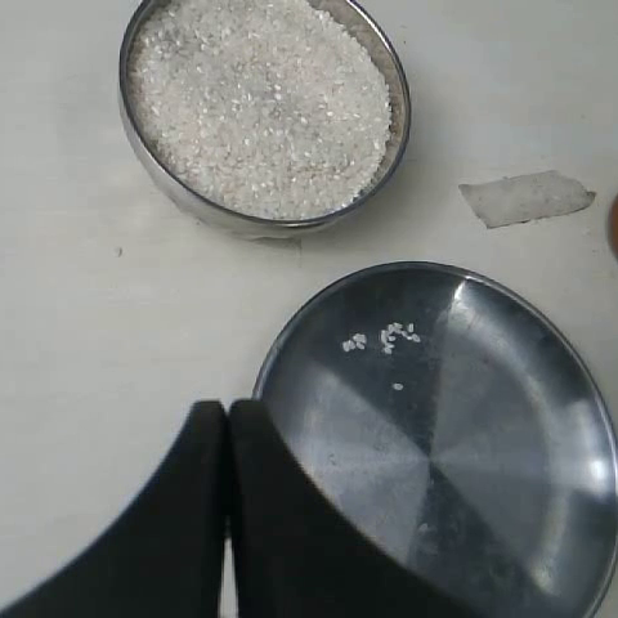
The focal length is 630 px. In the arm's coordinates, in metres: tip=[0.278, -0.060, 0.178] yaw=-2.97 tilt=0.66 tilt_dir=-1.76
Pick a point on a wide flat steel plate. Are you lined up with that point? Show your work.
Wide flat steel plate: at (478, 425)
Going straight down, the gripper lands at: (117, 446)
Error right in the image ~ 0.186 m
Error up in the image ~ 0.010 m
Image right, in the arm's axes = (cos(yaw), sin(yaw)) = (cos(-2.97), sin(-2.97)) = (-0.985, -0.171)
Image up, in the arm's axes = (-sin(yaw), cos(yaw)) = (0.171, -0.985)
Move = error right * image right + error up * image up = 0.186 * (-0.985, -0.171) + 0.010 * (0.171, -0.985) = (-0.181, -0.042) m
New position = tip + move = (0.278, -0.060) + (-0.181, -0.042) = (0.097, -0.102) m
Distance to move = sqrt((-0.181)**2 + (-0.042)**2) = 0.186 m
Lined up (within 0.02 m)? 0.186 >= 0.02, so no
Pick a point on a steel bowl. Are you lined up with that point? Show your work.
Steel bowl: at (263, 110)
Going straight down, the gripper lands at: (117, 446)
Error right in the image ~ 0.056 m
Error up in the image ~ 0.151 m
Image right, in the arm's axes = (cos(yaw), sin(yaw)) = (cos(-2.97), sin(-2.97)) = (-0.985, -0.171)
Image up, in the arm's axes = (-sin(yaw), cos(yaw)) = (0.171, -0.985)
Move = error right * image right + error up * image up = 0.056 * (-0.985, -0.171) + 0.151 * (0.171, -0.985) = (-0.029, -0.158) m
New position = tip + move = (0.278, -0.060) + (-0.029, -0.158) = (0.249, -0.218) m
Distance to move = sqrt((-0.029)**2 + (-0.158)**2) = 0.161 m
Lined up (within 0.02 m)? 0.161 >= 0.02, so no
